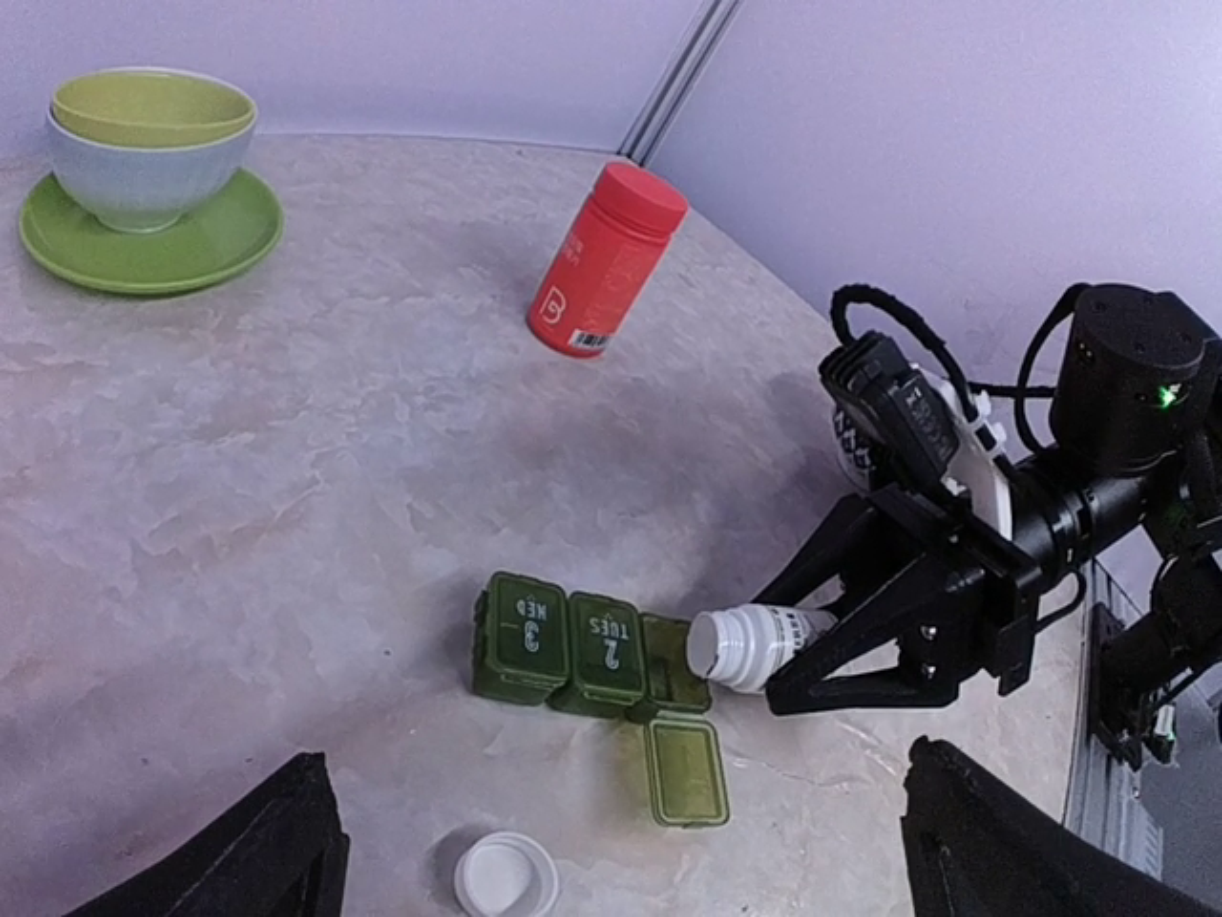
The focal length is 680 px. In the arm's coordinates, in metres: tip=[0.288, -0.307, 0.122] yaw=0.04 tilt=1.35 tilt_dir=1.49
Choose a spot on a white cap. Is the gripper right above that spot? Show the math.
White cap: pixel (506, 877)
Where the gripper would land: (443, 909)
Offset right in the image ~ 0.018 m
Offset up in the image ~ 0.012 m
Image right, in the arm's axes = (cos(yaw), sin(yaw)) = (cos(0.04), sin(0.04)) = (0.999, 0.040)
Image up, in the arm's axes = (-sin(yaw), cos(yaw)) = (-0.040, 0.999)
Move = offset right * image right + offset up * image up = 0.018 * (0.999, 0.040) + 0.012 * (-0.040, 0.999) = (0.018, 0.013) m
Target = tip + move = (0.288, -0.307) + (0.018, 0.013) = (0.306, -0.294) m
Distance to move = sqrt(0.018**2 + 0.013**2) = 0.022 m
Lined up (within 0.02 m)? 0.022 >= 0.02, so no
